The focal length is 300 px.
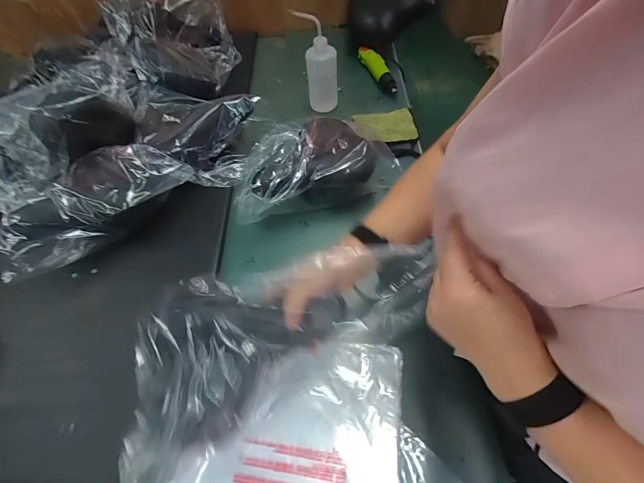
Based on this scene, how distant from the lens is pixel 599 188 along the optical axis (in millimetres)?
160

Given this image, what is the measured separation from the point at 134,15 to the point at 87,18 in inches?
12.38

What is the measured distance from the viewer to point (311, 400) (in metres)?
0.46

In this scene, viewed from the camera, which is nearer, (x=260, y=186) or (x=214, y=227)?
(x=260, y=186)

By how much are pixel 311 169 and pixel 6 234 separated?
516 mm

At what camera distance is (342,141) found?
1.885 feet

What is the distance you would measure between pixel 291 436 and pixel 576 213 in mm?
444

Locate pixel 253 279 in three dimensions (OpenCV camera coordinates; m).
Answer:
(-0.134, 0.074, 0.579)

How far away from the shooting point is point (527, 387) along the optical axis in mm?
226

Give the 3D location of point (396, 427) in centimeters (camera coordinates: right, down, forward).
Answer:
(10.9, 27.4, 43.5)

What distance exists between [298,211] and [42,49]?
80.2cm

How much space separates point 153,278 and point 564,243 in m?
0.67

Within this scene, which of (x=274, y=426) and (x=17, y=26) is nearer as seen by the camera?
(x=274, y=426)

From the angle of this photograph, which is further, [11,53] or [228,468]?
[11,53]

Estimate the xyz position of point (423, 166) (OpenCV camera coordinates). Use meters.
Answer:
(0.128, -0.095, 0.374)

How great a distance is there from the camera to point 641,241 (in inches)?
5.81

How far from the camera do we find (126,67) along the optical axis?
68.3 centimetres

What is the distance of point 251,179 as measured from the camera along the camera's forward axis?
0.66 meters

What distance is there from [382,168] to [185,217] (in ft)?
1.41

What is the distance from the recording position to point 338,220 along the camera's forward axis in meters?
0.64

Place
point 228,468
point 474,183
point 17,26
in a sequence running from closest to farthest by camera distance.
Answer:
point 474,183, point 228,468, point 17,26

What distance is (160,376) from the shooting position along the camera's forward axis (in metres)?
0.32

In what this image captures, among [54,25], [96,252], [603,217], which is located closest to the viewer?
[603,217]
